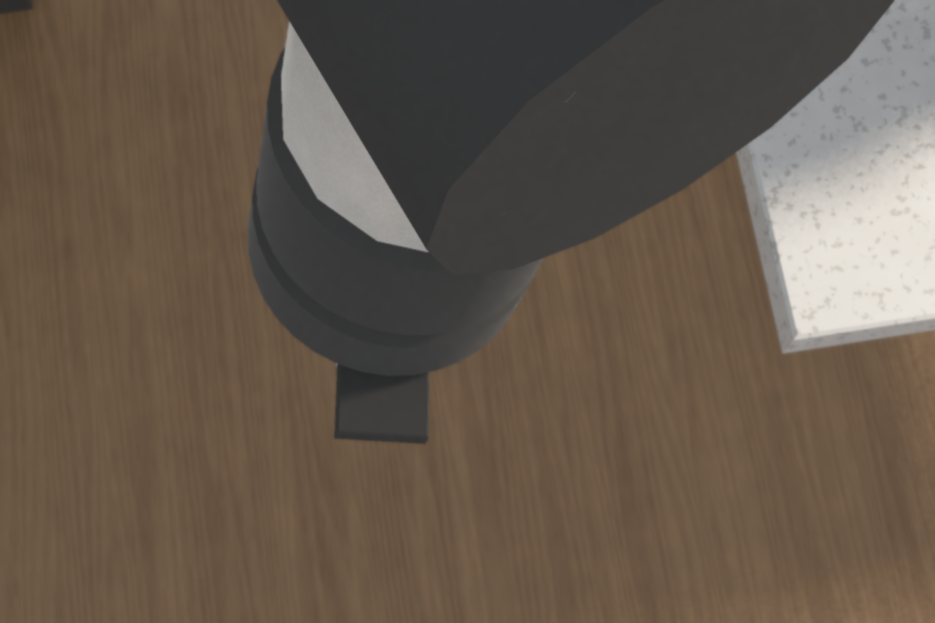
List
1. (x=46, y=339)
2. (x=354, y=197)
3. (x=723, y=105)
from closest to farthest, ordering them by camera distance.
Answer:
(x=723, y=105), (x=354, y=197), (x=46, y=339)

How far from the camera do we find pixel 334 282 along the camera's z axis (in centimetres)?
28.3

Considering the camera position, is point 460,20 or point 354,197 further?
point 354,197

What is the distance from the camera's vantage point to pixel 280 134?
0.268 meters

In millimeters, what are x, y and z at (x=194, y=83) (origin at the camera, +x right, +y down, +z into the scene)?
(-325, -272, 1598)

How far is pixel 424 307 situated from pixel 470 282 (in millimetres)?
14

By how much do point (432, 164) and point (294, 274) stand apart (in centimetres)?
12.0

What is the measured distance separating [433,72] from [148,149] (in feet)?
4.773

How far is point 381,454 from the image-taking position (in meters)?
1.469

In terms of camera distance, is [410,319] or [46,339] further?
[46,339]

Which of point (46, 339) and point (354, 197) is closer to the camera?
point (354, 197)

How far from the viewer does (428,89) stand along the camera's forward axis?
0.583ft

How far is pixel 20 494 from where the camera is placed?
1.462m

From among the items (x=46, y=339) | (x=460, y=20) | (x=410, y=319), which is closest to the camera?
(x=460, y=20)

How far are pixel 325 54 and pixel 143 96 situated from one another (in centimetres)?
145.8

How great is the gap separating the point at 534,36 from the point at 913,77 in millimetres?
573

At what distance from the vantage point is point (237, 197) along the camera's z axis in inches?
61.26

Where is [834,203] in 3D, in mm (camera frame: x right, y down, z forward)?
(183, -54, 670)

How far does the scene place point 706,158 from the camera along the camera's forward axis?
232mm

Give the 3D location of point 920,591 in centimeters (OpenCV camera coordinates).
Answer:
(47.9, 29.6, 142.0)

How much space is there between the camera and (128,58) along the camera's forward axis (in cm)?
160.8

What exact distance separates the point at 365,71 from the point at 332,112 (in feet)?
0.160

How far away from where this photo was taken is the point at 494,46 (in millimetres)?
168
